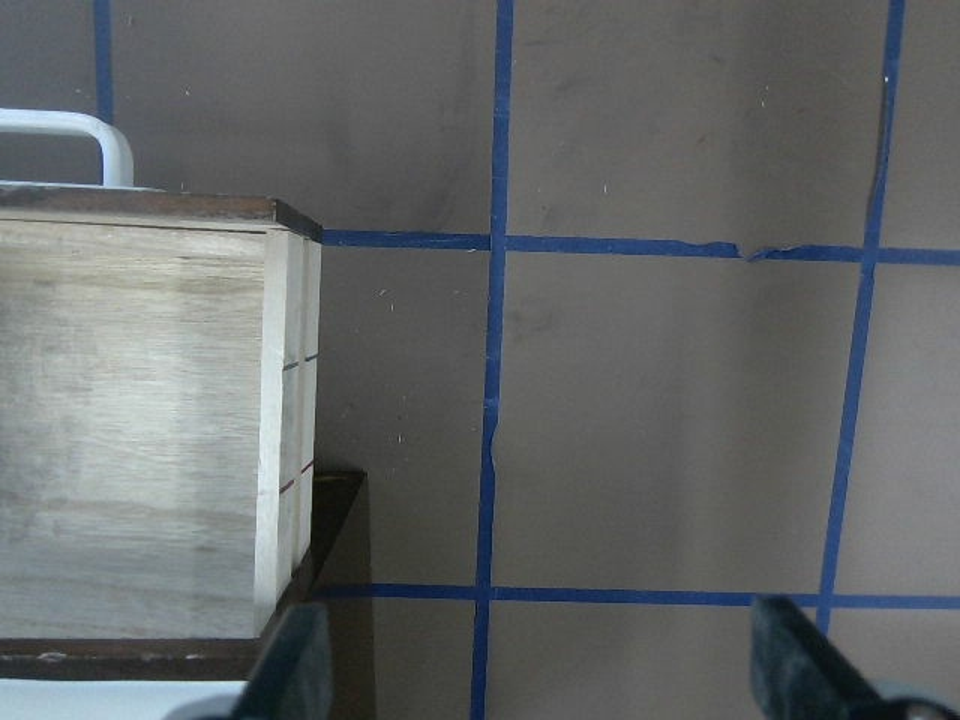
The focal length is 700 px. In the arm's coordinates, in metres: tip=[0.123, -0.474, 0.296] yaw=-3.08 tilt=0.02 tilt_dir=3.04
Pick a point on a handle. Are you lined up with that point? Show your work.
Handle: at (15, 120)
Where the gripper would land: (498, 401)
Offset right in the picture ≈ -0.202 m
Offset up in the picture ≈ 0.150 m
Picture right, in the arm's axes = (cos(yaw), sin(yaw)) = (cos(-3.08), sin(-3.08)) = (-0.998, -0.062)
Picture up, in the arm's axes = (-sin(yaw), cos(yaw)) = (0.062, -0.998)
Move = offset right × picture right + offset up × picture up = -0.202 × (-0.998, -0.062) + 0.150 × (0.062, -0.998) = (0.211, -0.137) m
Target = tip + move = (0.123, -0.474) + (0.211, -0.137) = (0.334, -0.611) m
Length of the move = √(0.211² + (-0.137)²) = 0.252 m
Lined up (within 0.02 m)? 0.252 ≥ 0.02, so no
